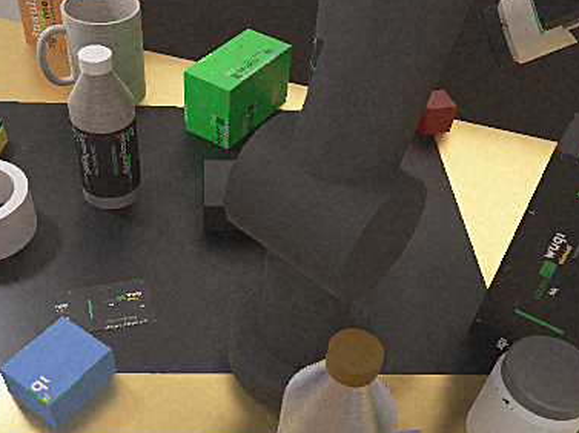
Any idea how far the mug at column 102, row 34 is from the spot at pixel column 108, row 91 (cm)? 16.7
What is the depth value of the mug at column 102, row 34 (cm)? 76.0
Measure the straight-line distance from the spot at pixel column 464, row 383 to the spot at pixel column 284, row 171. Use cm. 27.7
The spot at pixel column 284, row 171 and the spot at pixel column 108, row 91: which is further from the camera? spot at pixel column 108, row 91
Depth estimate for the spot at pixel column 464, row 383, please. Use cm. 58.0
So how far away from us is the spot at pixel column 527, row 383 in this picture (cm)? 46.9
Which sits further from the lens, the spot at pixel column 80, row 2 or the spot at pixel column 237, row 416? spot at pixel column 80, row 2
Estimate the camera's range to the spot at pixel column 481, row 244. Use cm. 71.2
